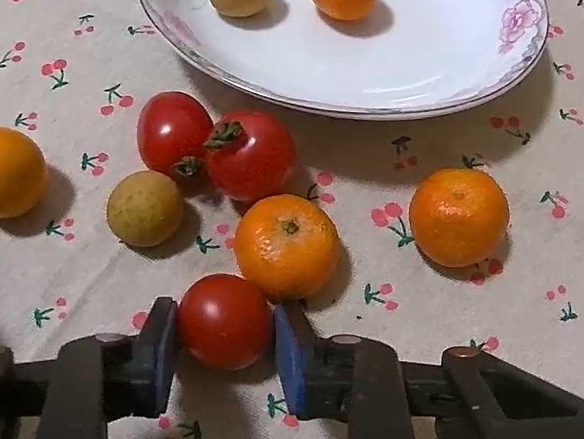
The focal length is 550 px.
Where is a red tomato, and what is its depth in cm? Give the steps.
Position in the image: (223, 316)
Endpoints: (224, 273), (224, 369)
Apparent span = 369 − 273 = 96 px
Physical span ≈ 2.5 cm
Depth = focal length × physical span / apparent span = 550 × 2.5 / 96 = 14.3 cm
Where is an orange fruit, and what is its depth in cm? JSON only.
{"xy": [459, 210], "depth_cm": 16.1}
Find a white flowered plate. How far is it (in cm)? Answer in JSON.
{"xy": [455, 32], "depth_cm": 22.9}
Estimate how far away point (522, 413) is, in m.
0.072
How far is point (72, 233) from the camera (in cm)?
19.4
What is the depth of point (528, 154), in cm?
20.0
